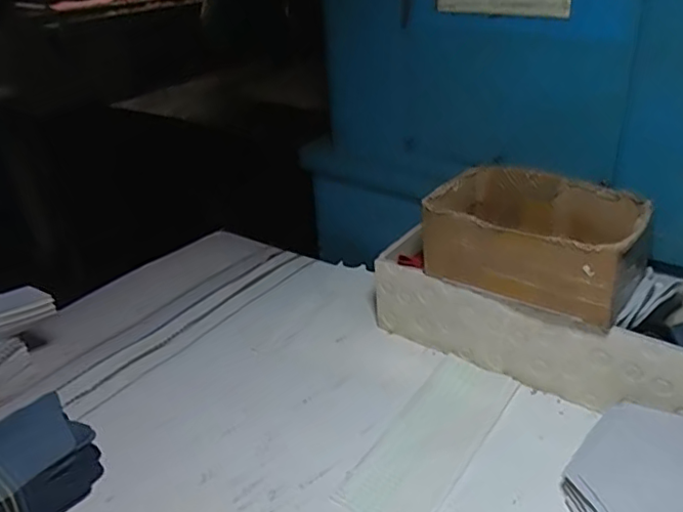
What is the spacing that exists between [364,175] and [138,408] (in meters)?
0.41

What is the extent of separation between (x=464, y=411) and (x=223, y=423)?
0.725 feet

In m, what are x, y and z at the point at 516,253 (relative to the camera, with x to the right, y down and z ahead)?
(0.148, -0.002, 0.496)

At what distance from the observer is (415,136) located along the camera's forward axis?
732mm

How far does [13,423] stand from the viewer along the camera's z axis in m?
0.49

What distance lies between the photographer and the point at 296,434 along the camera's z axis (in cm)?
52.8

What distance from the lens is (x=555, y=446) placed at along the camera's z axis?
0.50 metres

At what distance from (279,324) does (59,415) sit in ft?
0.83

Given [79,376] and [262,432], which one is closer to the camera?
[262,432]

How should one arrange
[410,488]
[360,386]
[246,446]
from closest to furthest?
[410,488], [246,446], [360,386]

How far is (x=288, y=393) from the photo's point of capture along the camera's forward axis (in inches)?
22.64

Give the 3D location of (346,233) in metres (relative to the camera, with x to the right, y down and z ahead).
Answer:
(0.008, -0.032, 0.850)

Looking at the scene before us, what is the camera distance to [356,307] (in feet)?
2.28

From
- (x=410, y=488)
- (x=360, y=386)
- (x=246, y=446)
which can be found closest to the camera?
(x=410, y=488)

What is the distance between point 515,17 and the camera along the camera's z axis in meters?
0.55

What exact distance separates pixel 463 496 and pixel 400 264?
9.13 inches

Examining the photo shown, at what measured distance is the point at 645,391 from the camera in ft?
1.62

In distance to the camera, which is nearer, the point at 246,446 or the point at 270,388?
the point at 246,446

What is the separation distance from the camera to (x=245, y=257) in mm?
823

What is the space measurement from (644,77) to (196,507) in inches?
20.04

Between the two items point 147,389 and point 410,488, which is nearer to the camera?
point 410,488

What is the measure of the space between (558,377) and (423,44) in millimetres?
371

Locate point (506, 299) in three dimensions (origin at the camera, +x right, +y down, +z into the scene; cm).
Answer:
(15.0, 4.0, 53.5)
